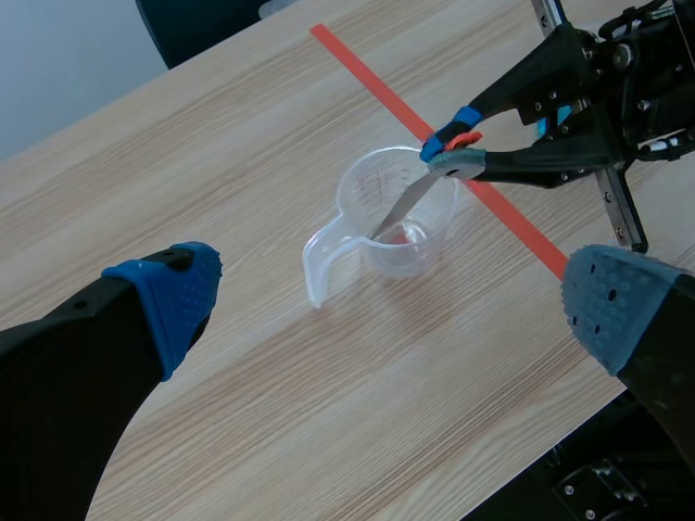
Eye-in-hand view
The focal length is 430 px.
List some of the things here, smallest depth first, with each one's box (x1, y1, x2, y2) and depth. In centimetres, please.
- clear plastic measuring cup: [303, 147, 460, 308], 37.5 cm
- red tape strip: [311, 24, 568, 279], 39.2 cm

